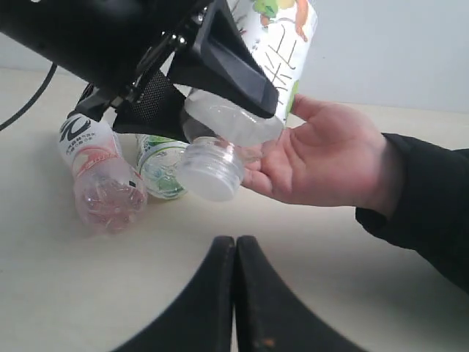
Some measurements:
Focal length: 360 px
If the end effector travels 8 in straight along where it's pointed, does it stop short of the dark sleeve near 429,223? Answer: no
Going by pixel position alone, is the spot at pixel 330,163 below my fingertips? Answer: no
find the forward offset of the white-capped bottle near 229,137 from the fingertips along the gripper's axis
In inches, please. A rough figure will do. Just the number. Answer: 4
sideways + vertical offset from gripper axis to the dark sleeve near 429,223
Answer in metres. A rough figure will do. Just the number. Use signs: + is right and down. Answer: +0.13, +0.05
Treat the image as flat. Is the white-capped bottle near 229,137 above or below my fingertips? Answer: above
